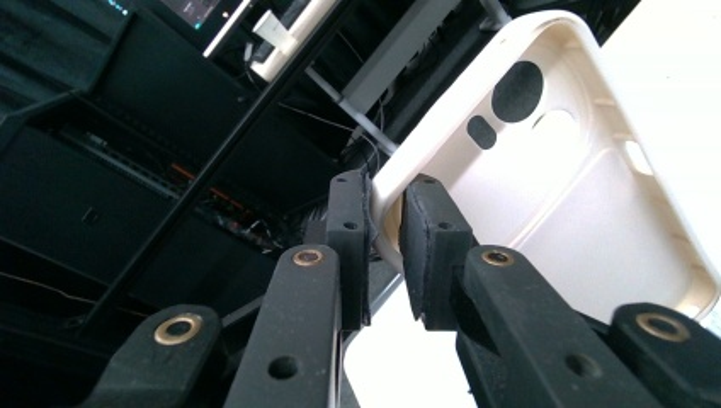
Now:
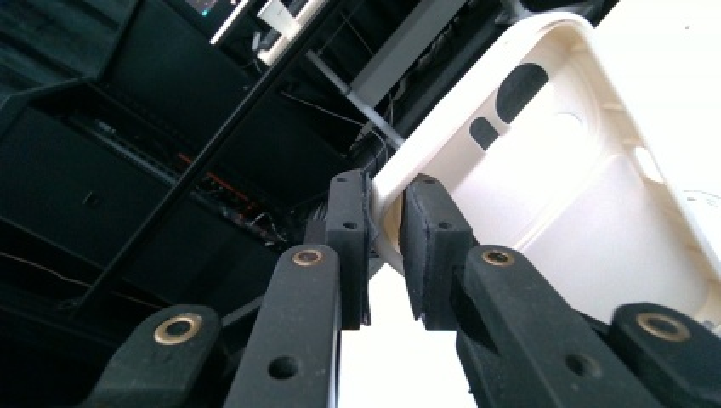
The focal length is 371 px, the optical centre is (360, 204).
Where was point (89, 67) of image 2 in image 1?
[78, 80]
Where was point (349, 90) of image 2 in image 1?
[341, 98]
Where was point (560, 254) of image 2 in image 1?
[582, 295]
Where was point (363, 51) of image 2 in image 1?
[353, 60]
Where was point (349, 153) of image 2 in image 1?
[340, 158]
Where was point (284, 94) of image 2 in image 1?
[278, 103]
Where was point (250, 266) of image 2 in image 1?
[250, 274]
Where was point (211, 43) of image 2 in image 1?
[204, 55]
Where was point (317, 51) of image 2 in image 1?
[309, 61]
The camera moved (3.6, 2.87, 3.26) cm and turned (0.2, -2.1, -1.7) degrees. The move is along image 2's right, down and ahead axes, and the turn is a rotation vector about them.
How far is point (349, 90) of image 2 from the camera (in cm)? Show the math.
Same point in image 1: (341, 98)
Lens distortion: small
Without the rotation = (341, 98) rotated by (-0.2, 2.1, 1.7) degrees = (358, 99)
Disparity in x = 358 - 349 = 9 px, too small to triangulate
Depth ~ 147.2 cm
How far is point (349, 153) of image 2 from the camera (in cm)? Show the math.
Same point in image 1: (340, 158)
Lens distortion: small
Without the rotation = (340, 158) rotated by (-0.2, 2.1, 1.7) degrees = (355, 159)
Disparity in x = 355 - 349 = 6 px, too small to triangulate
Depth ~ 192.0 cm
